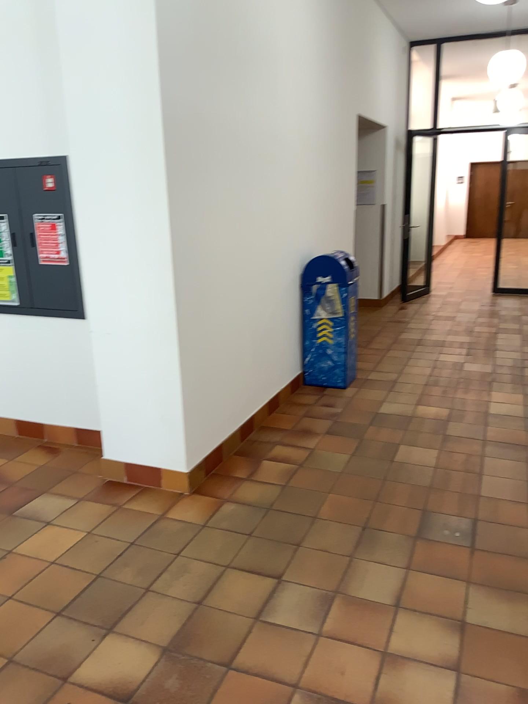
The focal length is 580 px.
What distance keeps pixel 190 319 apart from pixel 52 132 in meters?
1.44

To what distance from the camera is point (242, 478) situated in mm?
3301

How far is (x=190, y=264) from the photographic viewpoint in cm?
301

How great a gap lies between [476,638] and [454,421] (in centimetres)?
205

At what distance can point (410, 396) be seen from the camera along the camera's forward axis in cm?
452

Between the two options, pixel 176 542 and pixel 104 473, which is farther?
pixel 104 473

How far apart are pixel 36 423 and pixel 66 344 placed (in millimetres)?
713

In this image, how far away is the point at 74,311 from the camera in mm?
3686

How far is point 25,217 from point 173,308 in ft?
4.48

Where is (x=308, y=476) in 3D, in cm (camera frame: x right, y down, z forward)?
(26, 75, 333)

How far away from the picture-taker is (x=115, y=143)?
9.33ft

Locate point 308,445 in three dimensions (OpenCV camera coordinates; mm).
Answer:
(286, 642, 3709)

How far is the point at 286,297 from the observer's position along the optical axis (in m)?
4.35

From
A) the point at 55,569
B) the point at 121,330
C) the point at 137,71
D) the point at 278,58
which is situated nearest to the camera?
the point at 55,569

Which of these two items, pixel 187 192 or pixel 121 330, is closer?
pixel 187 192

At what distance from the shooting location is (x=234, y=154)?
3361 millimetres

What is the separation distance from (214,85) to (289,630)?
2.62 m

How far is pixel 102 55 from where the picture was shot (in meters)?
2.76

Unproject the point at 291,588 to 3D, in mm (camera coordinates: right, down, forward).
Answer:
(118, 1003, 2402)

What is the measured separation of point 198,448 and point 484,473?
1611mm

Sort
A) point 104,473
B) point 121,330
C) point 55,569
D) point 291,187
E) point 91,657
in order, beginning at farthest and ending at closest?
1. point 291,187
2. point 104,473
3. point 121,330
4. point 55,569
5. point 91,657

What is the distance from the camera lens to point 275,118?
153 inches

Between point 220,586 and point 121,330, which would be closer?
point 220,586
